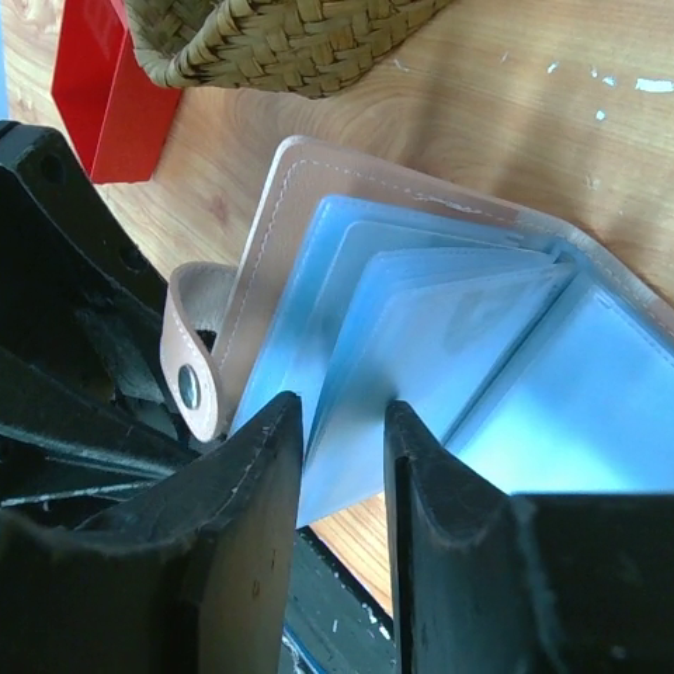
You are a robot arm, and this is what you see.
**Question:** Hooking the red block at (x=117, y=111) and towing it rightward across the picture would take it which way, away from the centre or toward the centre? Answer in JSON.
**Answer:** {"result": "toward the centre"}

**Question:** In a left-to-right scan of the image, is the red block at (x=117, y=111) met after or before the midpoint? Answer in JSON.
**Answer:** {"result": "before"}

